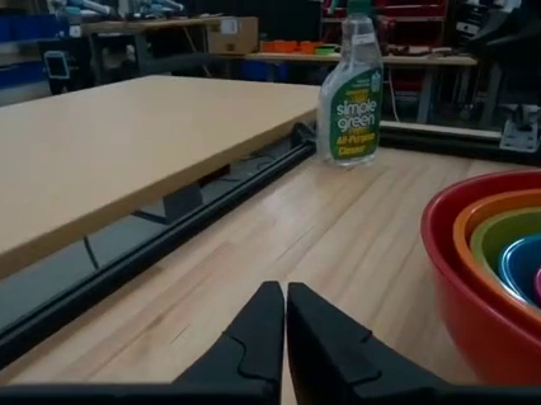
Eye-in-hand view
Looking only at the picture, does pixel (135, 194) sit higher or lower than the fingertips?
Pixel (135, 194) is higher in the picture.
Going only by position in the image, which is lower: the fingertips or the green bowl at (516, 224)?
The fingertips are lower in the image.
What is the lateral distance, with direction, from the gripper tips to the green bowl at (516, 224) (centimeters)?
Should be 19 cm right.
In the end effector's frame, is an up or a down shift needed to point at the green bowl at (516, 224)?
Go down.
